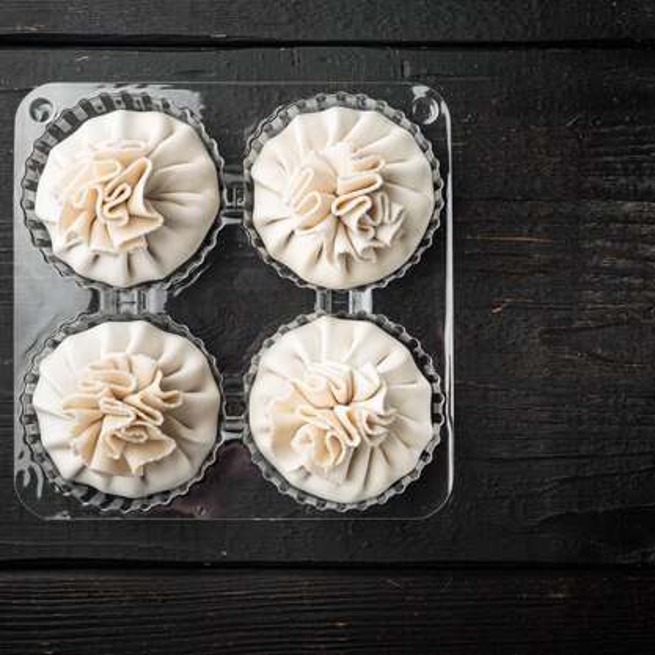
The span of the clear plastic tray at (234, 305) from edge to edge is 17.6 cm.
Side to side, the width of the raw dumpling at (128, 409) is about 6.9 cm.
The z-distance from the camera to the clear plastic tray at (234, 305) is 55.9 cm.
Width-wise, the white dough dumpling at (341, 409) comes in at 7.0 cm.
